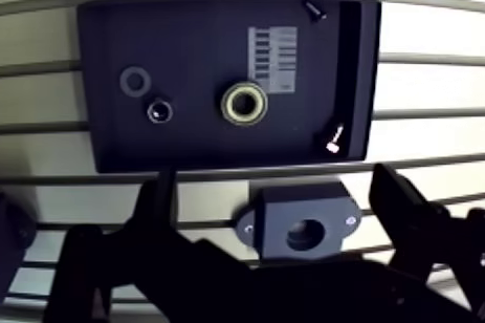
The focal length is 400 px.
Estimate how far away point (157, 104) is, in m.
0.295
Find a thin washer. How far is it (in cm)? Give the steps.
Location: (135, 80)
Opposite edges: (119, 82), (151, 82)
Size in pixels = 151 − 119 = 32 px
Real size ≈ 2.3 cm
Distance = focal length × real size ÷ size in pixels = 400 × 2.3 ÷ 32 = 28.7 cm
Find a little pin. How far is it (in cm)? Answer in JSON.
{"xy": [333, 142], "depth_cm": 30.3}
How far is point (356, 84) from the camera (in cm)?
27.8
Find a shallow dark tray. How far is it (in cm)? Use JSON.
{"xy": [182, 35], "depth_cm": 28.1}
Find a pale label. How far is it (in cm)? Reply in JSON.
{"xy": [274, 56], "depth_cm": 29.0}
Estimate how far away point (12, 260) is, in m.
0.330
